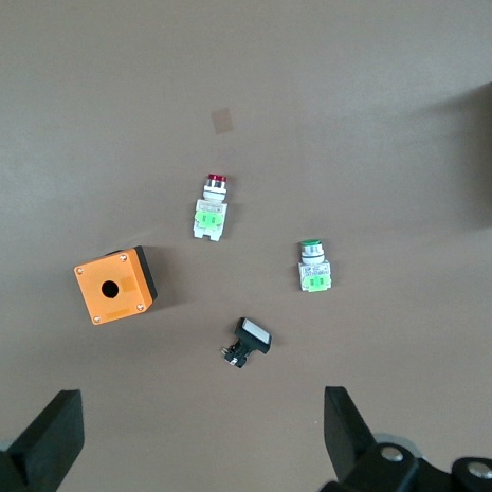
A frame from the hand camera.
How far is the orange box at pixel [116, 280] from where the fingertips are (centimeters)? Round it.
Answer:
approx. 36 centimeters
